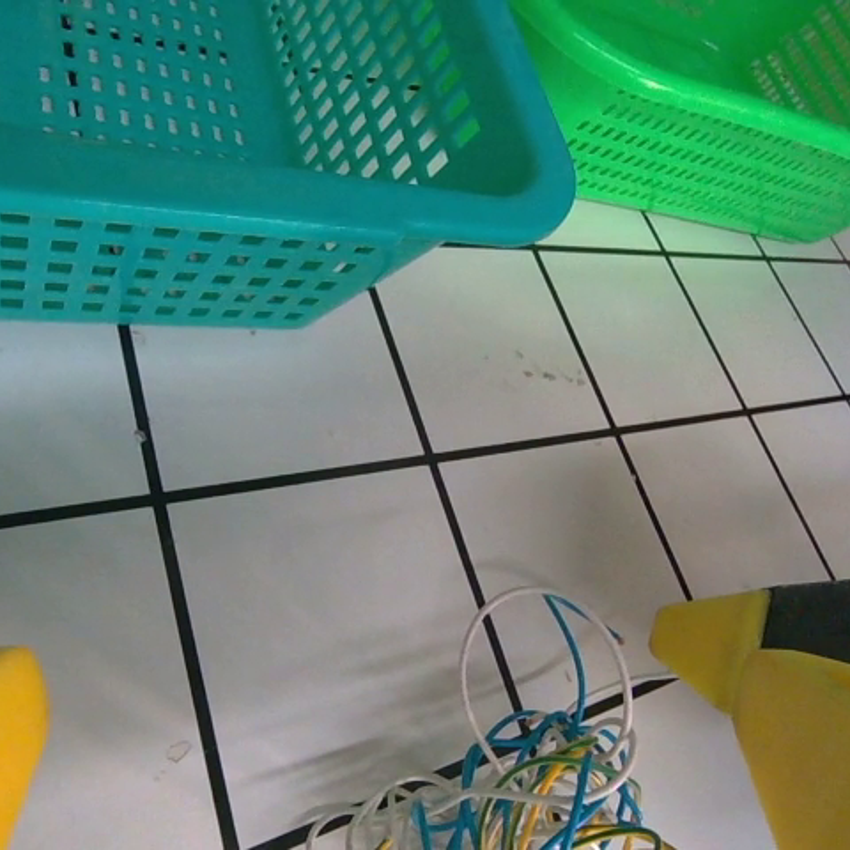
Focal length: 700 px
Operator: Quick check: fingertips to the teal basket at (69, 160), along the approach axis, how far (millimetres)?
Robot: around 60 mm
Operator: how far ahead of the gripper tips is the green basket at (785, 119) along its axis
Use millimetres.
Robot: around 251 mm
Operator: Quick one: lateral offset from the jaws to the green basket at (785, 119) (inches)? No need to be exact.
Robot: 7 in to the right
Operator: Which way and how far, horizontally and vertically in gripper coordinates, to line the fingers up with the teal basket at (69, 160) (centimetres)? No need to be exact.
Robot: 6 cm to the left and 6 cm up
